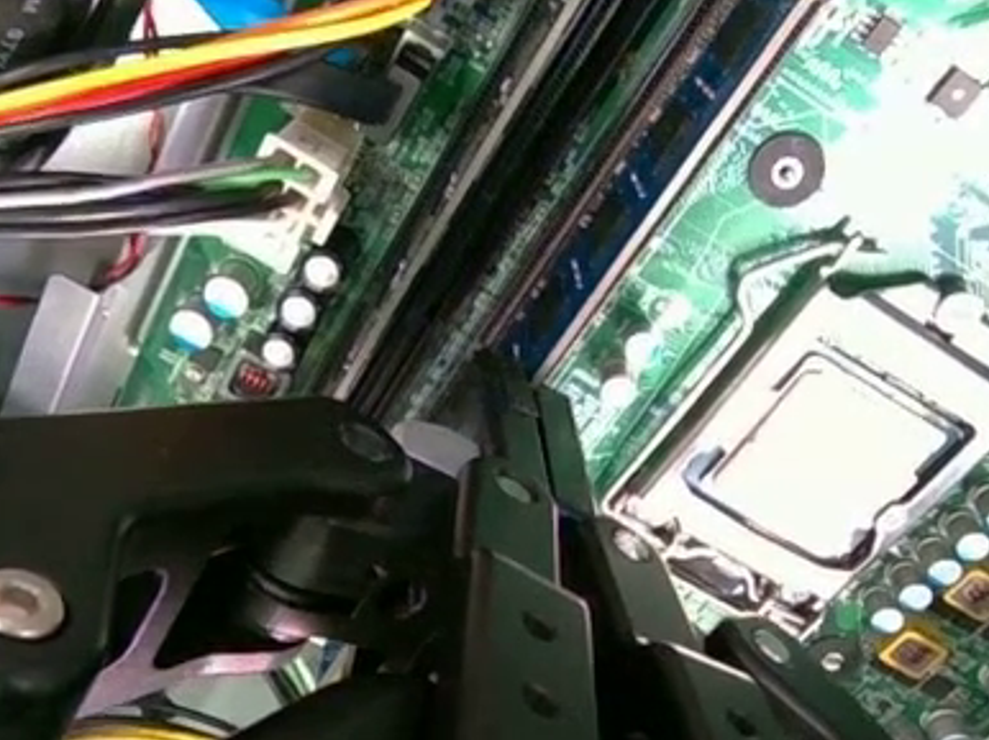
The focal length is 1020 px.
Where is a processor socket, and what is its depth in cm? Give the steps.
Position in the image: (854, 403)
Opposite edges: (711, 548), (964, 295)
Size in the image = sqrt((964 - 711)^2 + (548 - 295)^2) = 358 px
Real size ≈ 6.3 cm
Distance = focal length * real size / size in the image = 1020 * 6.3 / 358 = 17.9 cm
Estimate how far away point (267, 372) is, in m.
0.186
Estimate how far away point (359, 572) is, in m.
0.111
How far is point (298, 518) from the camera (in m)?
0.107
